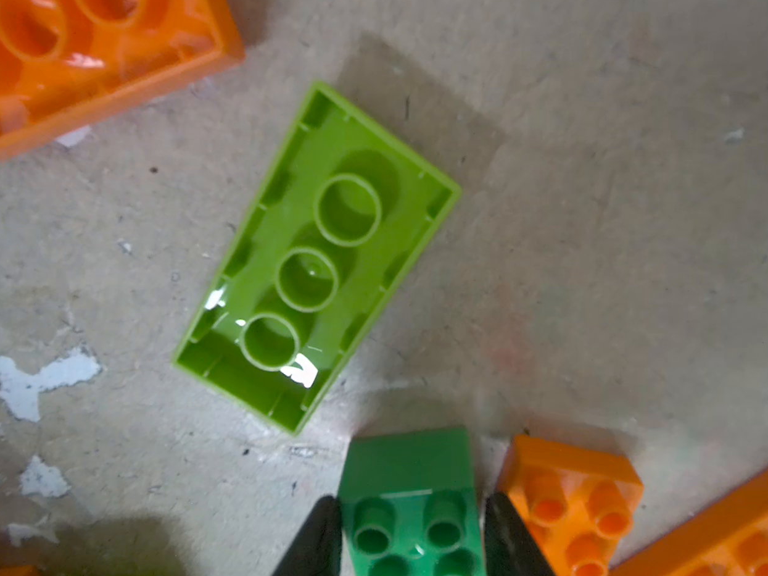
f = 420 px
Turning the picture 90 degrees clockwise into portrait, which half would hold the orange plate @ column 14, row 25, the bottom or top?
top
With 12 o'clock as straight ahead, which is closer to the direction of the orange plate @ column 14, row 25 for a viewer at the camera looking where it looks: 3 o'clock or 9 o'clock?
9 o'clock
